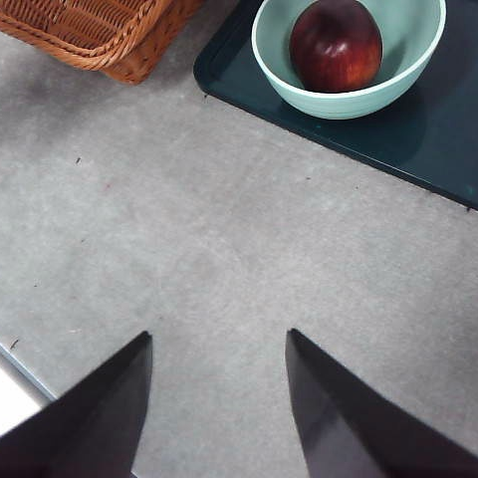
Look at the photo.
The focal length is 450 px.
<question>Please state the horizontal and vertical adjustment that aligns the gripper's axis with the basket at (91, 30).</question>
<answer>4.7 in to the left; 4.0 in up</answer>
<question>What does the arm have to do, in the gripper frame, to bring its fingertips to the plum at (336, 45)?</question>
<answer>2.9 in to the right; 3.2 in up; 8.1 in forward</answer>
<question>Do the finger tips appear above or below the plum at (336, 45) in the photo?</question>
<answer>Below</answer>
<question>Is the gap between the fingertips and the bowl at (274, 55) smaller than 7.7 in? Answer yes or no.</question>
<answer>No</answer>
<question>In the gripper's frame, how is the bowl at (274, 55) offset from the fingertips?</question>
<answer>1.6 in to the right; 3.0 in up; 9.5 in forward</answer>
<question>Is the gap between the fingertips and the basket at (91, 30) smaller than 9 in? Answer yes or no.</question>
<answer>No</answer>
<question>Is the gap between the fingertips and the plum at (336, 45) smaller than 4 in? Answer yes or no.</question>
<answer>No</answer>
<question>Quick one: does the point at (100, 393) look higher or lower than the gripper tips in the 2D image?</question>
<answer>Lower</answer>
